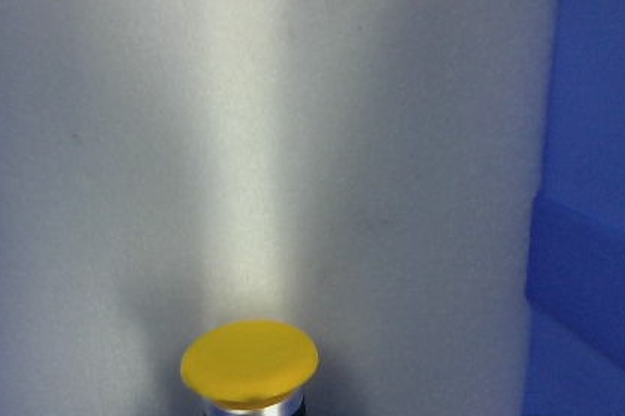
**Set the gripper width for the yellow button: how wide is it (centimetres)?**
roughly 3.8 cm

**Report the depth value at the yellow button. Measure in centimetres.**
It's 19.5 cm away.

